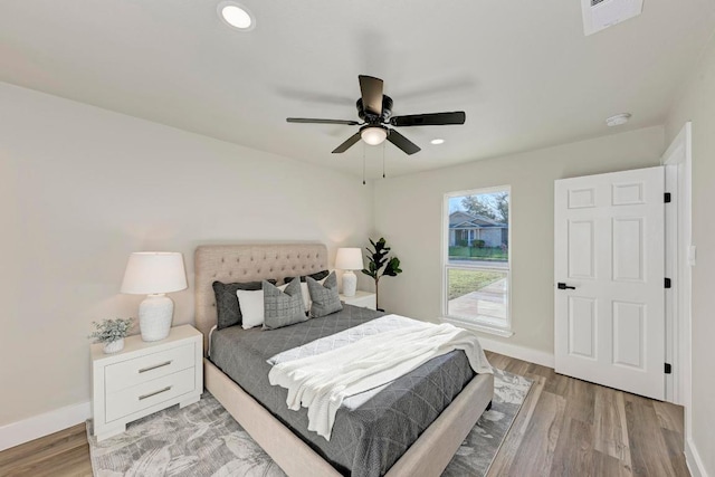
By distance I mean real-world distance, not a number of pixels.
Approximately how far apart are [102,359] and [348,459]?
6.35ft

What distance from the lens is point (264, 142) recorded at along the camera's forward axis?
3139mm

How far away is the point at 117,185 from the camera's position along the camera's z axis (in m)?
2.44

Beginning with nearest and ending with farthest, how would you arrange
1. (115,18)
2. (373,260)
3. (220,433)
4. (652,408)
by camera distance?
(115,18)
(220,433)
(652,408)
(373,260)

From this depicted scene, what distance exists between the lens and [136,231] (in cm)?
253

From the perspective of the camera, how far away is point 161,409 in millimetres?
2289

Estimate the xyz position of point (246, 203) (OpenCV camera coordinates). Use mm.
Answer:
(-1318, -411, 3309)

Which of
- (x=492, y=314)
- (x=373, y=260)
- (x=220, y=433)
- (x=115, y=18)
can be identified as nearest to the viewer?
(x=115, y=18)

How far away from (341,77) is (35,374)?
3.14 meters

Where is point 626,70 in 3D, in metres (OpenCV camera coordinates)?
(1.73, -1.08, 1.80)

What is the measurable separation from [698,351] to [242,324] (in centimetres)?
333

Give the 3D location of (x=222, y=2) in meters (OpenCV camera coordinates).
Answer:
(-0.63, -1.10, 1.30)

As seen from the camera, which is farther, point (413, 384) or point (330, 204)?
point (330, 204)

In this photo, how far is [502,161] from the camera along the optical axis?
3625 mm

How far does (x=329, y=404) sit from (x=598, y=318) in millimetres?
2989

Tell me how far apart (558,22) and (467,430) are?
2509 mm

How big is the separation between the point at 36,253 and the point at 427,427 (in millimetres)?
3043

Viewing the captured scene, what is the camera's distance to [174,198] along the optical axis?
9.05ft

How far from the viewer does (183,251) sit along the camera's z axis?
2.82 meters

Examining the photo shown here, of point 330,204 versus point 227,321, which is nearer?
point 227,321

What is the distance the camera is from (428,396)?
171 cm

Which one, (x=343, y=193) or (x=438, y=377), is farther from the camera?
(x=343, y=193)

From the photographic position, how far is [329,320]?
2877mm
